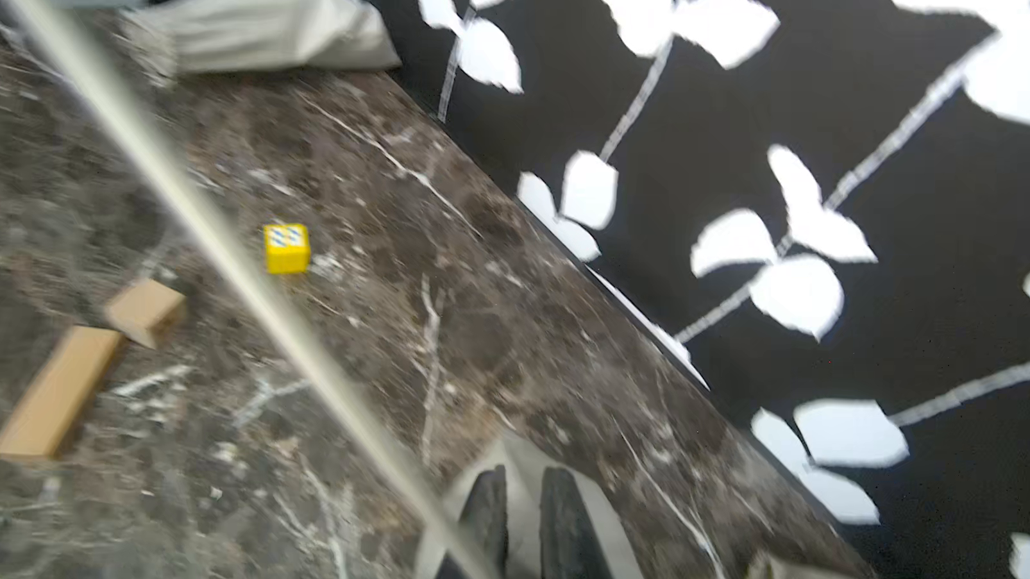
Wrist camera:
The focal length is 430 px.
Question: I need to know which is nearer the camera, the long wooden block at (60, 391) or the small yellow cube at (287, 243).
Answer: long wooden block

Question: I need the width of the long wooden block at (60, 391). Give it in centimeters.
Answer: 3.3

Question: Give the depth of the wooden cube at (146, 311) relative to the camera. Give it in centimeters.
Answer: 29.2

